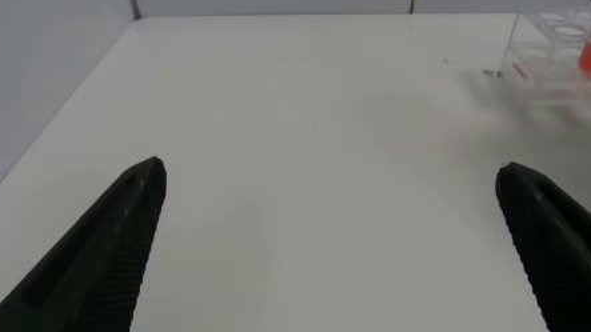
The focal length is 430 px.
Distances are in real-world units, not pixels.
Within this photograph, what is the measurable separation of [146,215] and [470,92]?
42.1cm

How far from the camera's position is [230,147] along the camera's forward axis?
38.7 centimetres

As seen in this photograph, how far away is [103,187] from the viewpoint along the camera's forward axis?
0.348m

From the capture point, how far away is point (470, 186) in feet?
1.126

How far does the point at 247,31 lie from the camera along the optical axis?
582mm

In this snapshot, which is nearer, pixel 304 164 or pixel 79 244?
pixel 79 244

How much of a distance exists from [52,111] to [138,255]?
39.5 cm

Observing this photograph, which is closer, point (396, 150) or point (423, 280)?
point (423, 280)

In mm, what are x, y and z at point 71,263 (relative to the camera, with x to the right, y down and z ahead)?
(-43, 19, 80)

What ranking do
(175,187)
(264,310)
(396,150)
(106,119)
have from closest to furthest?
(264,310)
(175,187)
(396,150)
(106,119)

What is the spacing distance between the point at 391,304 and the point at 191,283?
0.128 metres

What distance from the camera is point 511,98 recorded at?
1.459 feet

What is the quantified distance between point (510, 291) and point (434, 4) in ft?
1.538

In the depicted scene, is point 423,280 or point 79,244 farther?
point 423,280

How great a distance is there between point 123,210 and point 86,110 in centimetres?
39.2

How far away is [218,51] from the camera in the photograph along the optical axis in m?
0.540

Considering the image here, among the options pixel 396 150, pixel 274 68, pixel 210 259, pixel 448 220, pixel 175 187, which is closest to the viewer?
pixel 210 259

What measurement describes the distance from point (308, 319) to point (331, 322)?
1.4cm

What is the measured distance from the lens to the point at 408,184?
345mm

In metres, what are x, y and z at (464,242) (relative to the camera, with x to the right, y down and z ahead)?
(0.119, 0.053, 0.300)

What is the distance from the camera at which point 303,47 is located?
542 millimetres

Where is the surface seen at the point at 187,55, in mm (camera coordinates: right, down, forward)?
(-132, -134, 531)

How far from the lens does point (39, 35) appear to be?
0.404 metres
